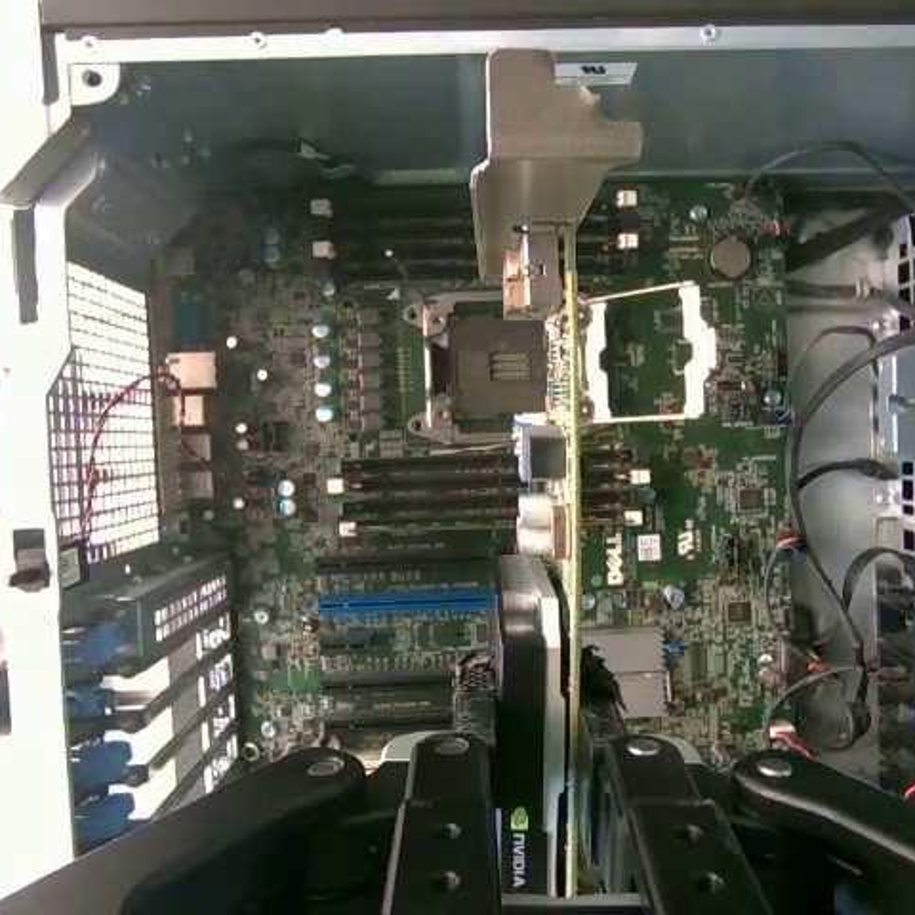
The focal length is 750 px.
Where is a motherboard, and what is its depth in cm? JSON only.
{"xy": [384, 386], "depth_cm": 37.6}
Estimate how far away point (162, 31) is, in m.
0.222
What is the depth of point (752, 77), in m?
0.264
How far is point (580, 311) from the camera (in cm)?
37.3
